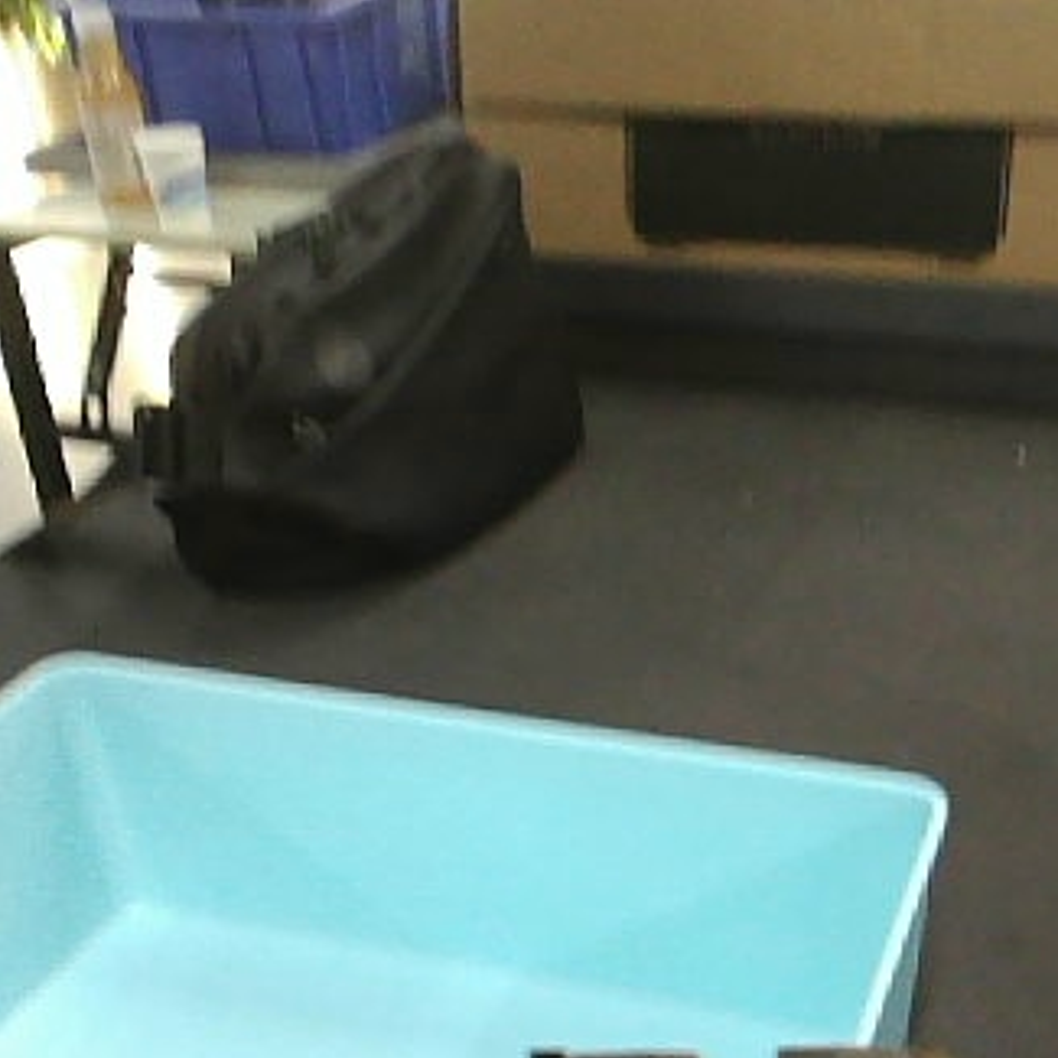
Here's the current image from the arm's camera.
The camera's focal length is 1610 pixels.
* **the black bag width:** 18.6 cm
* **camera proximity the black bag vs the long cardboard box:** The black bag
